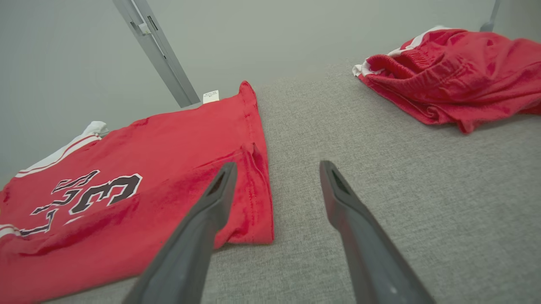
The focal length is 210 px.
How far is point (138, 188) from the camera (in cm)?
21.6
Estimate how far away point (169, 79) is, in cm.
63.0
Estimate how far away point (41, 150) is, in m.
0.730
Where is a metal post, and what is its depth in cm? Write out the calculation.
Position in the image: (156, 51)
Opposite edges: (147, 56), (168, 42)
Span in the image = √((168 − 147)² + (56 − 42)²) = 25 px
Real span ≈ 7.3 cm
Distance from the camera = focal length × real span ÷ span in the image = 210 × 7.3 ÷ 25 = 61.3 cm
